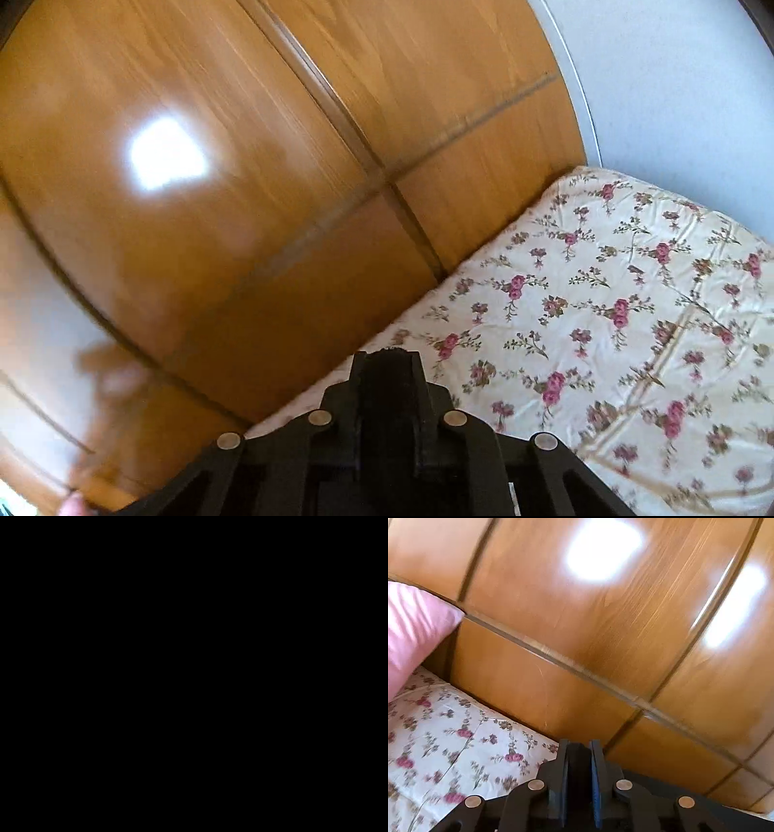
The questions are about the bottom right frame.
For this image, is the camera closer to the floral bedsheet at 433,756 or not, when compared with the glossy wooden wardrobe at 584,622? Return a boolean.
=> True
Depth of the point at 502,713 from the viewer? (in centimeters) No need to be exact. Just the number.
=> 39
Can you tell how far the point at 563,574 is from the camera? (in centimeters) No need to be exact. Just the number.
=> 29
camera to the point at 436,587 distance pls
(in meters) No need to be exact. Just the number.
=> 0.30
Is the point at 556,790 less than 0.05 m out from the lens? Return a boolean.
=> False
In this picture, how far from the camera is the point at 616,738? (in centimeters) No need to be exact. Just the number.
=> 39
